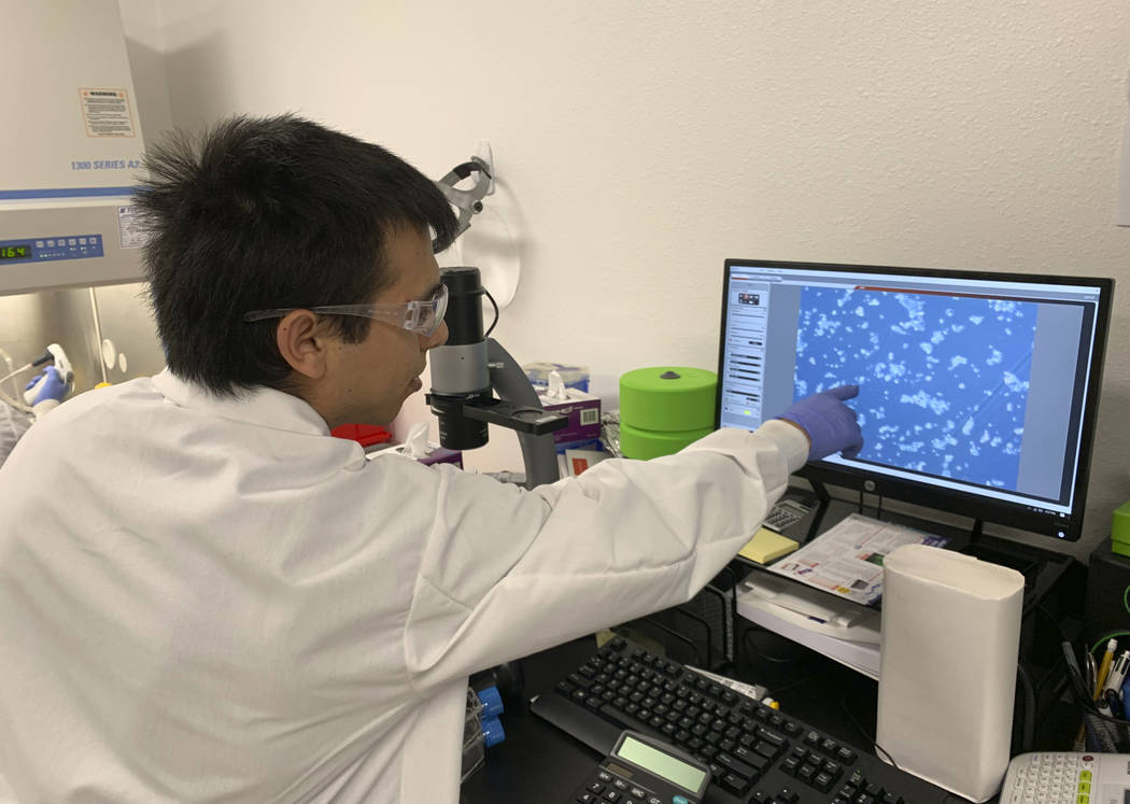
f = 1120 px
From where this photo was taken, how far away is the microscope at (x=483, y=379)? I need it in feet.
4.4 ft
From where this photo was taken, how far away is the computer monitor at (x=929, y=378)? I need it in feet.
4.1 ft
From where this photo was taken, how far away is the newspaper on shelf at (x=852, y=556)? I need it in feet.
4.2 ft
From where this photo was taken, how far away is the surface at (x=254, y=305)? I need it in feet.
3.3 ft
